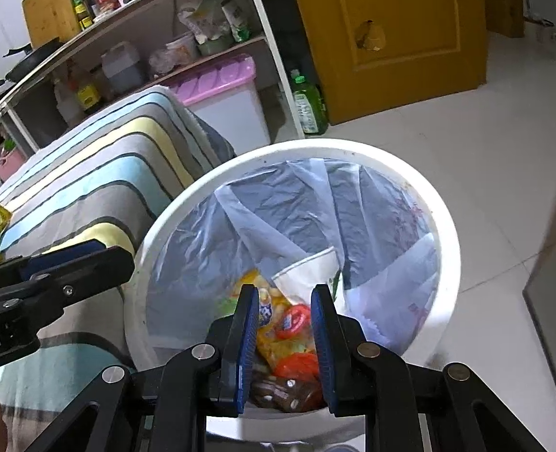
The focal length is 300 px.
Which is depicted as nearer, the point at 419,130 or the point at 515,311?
the point at 515,311

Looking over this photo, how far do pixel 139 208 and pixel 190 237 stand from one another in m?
0.056

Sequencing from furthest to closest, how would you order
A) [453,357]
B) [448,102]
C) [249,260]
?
[448,102]
[453,357]
[249,260]

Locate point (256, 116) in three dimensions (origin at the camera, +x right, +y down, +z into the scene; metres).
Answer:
(-0.078, -0.386, 1.001)

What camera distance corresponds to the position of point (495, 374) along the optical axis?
0.428 m

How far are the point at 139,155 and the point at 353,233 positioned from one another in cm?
24.3

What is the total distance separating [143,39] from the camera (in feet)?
3.375

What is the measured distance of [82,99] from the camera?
102.7 centimetres

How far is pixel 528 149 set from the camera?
76.3cm

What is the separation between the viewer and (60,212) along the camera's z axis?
9.83 inches

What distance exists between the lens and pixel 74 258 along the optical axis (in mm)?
147

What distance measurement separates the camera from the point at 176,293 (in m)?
0.253

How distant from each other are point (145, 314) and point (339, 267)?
21.9cm

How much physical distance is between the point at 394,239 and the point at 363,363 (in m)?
0.197

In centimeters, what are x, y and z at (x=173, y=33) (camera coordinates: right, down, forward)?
(-46.7, -84.8, 105.6)

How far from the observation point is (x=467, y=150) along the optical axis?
84.9cm

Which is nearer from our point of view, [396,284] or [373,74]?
[396,284]

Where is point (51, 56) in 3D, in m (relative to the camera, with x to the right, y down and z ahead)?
(-0.738, -0.543, 0.633)

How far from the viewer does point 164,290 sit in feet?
0.775

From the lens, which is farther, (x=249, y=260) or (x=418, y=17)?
(x=418, y=17)

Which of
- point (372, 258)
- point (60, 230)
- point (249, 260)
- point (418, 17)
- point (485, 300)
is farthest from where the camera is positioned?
point (418, 17)

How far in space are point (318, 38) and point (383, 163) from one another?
87.7 centimetres

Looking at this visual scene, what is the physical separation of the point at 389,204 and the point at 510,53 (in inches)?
83.01
